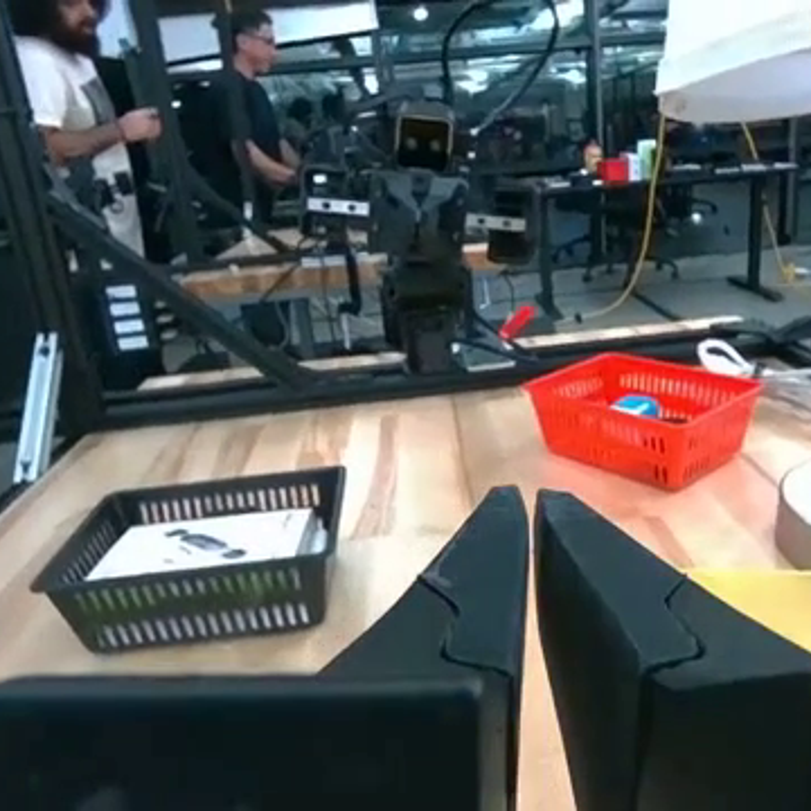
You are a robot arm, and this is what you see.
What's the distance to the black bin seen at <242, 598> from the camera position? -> about 38.8 centimetres
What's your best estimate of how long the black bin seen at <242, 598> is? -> about 16.1 centimetres
